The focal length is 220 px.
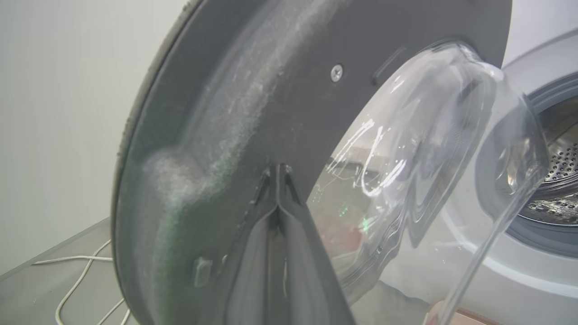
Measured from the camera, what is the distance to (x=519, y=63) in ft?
1.027

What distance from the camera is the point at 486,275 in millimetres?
444

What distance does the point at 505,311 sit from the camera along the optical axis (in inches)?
17.61

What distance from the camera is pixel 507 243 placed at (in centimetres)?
41.6

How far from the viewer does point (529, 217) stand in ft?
1.287

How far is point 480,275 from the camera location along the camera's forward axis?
45.0 centimetres

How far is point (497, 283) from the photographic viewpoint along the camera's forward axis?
1.436ft
